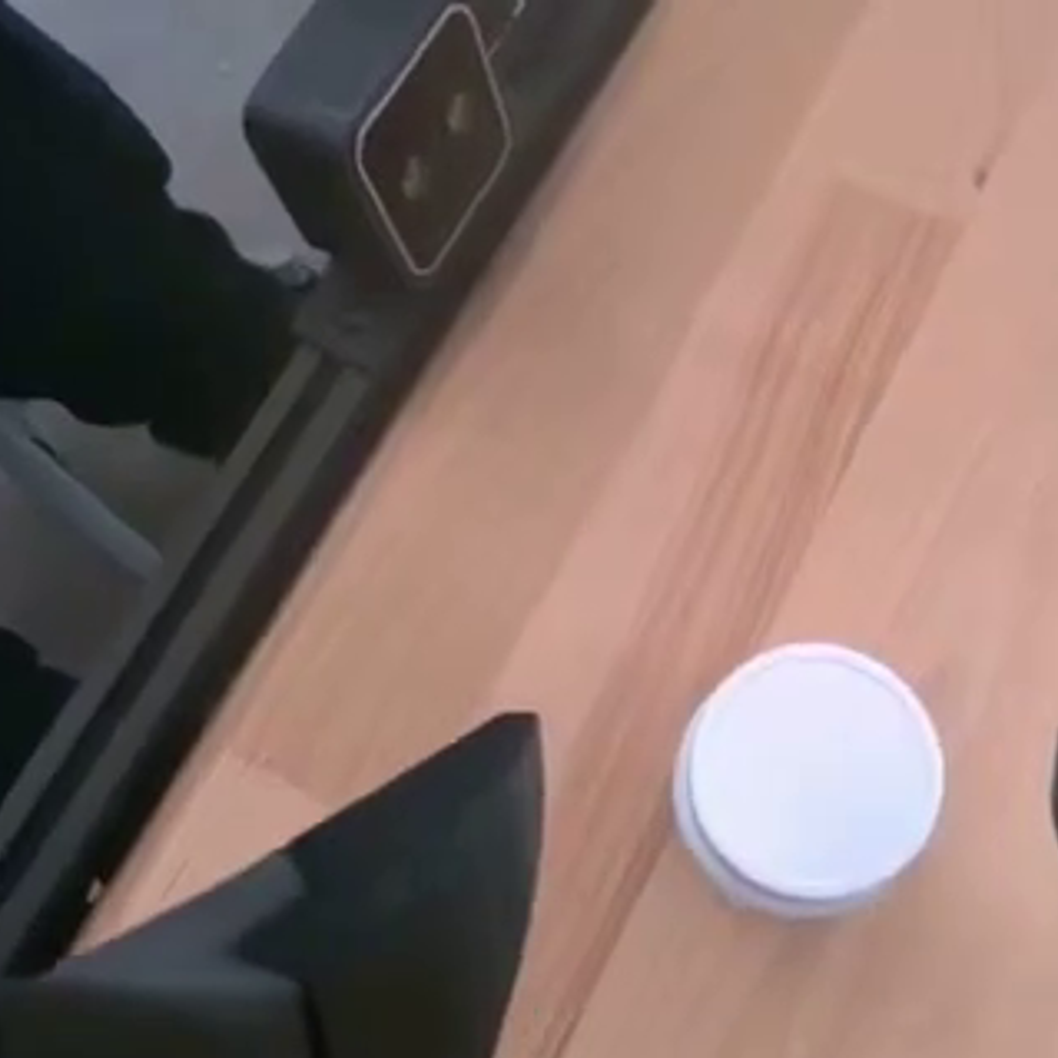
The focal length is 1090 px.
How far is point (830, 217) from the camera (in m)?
0.26
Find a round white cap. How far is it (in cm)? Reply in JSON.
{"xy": [807, 757], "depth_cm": 15.2}
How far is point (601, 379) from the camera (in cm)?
24.8
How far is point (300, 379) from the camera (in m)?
0.24
